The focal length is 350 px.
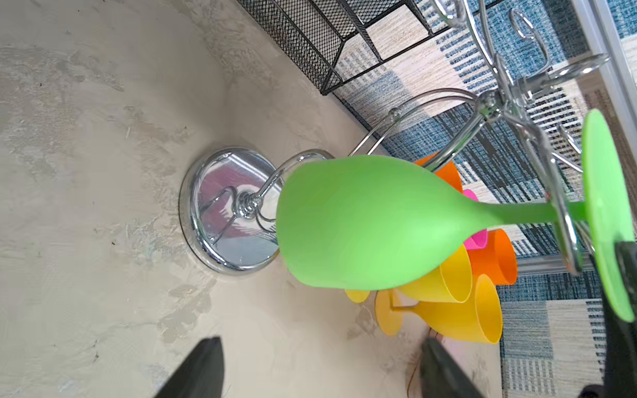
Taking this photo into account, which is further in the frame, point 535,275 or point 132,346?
point 535,275

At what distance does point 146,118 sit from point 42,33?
0.375ft

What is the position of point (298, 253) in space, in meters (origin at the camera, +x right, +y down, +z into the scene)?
(-0.013, 0.031, 0.227)

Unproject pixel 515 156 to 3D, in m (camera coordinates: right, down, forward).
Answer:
(0.390, -0.081, 0.675)

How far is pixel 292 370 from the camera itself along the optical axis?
1.463 ft

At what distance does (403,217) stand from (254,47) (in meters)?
0.42

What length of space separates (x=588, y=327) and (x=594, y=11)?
0.71 m

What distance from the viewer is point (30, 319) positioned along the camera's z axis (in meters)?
0.29

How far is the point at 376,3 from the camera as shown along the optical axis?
1.564ft

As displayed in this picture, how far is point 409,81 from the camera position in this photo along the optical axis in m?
0.59

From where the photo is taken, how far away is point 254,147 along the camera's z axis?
46.6 centimetres

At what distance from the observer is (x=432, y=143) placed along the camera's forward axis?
0.70 m

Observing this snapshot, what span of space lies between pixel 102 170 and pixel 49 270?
92mm

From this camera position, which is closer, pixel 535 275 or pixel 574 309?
pixel 574 309

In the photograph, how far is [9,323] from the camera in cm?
27.7

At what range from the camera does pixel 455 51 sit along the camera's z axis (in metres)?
0.53

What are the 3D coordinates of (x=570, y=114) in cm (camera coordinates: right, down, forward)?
(42.4, -13.5, 56.6)

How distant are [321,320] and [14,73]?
1.388 feet

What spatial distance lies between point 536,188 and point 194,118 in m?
0.69

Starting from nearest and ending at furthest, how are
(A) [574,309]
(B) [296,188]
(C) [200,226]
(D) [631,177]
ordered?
(B) [296,188] → (C) [200,226] → (D) [631,177] → (A) [574,309]

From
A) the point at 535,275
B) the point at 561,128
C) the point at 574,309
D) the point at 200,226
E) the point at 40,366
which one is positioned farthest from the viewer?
the point at 535,275

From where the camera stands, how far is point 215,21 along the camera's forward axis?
0.47 m
